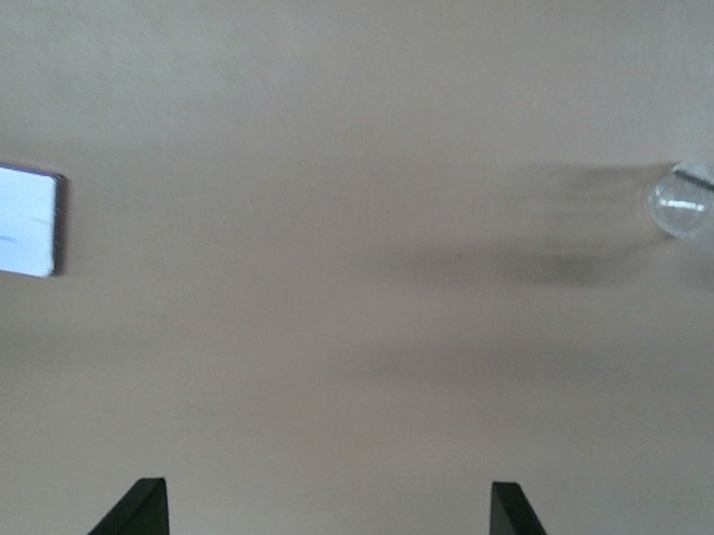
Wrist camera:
Query: which one is more distant point (432, 41) or point (401, 518)
[A] point (401, 518)
[B] point (432, 41)
Result: [A]
Query: Which would the camera see as farther away: point (586, 88) or point (188, 433)?
[A] point (188, 433)
[B] point (586, 88)
Result: [A]
Query: How far is point (422, 437) from where the picture was taken?
[A] 29.8 cm
[B] 51.5 cm
Result: [B]
Query: In this picture, how far from the camera is point (232, 497)?
[A] 76.5 cm
[B] 36.7 cm
[C] 25.4 cm
[D] 53.0 cm
Result: [D]
